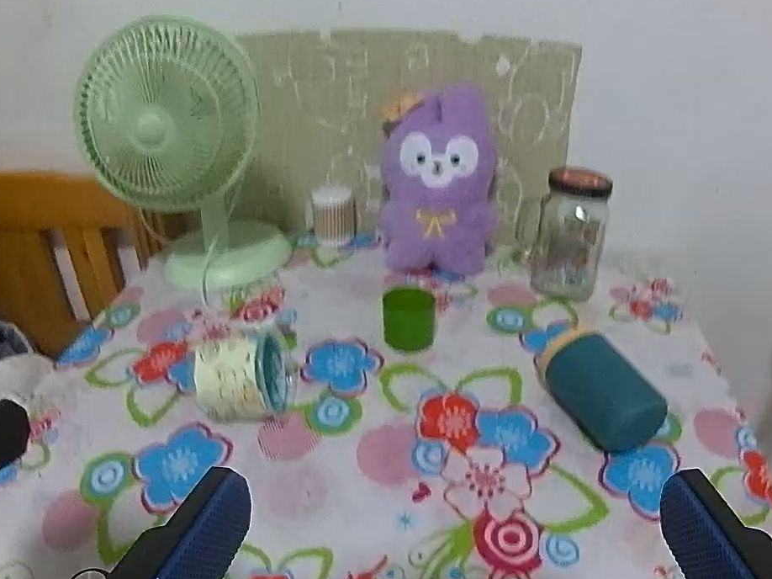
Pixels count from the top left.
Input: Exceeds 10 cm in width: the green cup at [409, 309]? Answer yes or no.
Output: No
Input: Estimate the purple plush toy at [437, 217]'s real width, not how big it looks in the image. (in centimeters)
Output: 12.9 cm
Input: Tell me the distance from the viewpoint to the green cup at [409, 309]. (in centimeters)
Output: 51.8 cm
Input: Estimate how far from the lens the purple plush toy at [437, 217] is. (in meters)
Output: 0.593 m
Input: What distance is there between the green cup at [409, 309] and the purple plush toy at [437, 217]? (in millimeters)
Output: 136 mm
